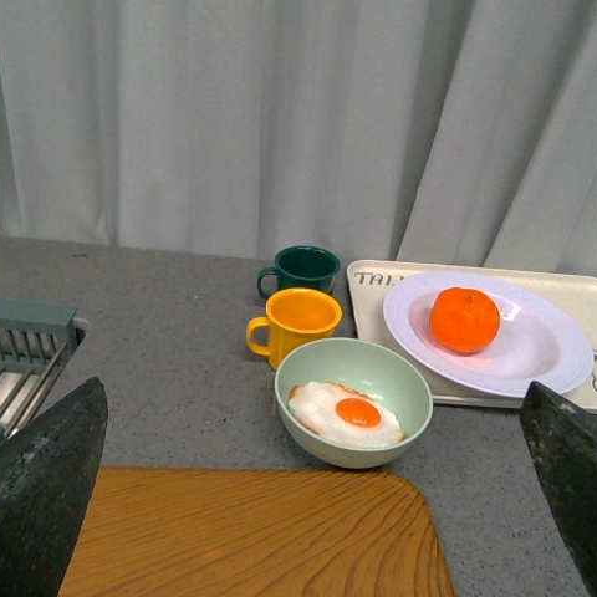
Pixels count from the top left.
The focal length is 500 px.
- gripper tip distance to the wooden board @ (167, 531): 29.7 cm.
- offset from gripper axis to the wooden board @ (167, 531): Left: 7.8 cm and down: 24.6 cm.
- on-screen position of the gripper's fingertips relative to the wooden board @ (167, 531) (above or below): Above.
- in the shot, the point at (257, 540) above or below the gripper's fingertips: Below.
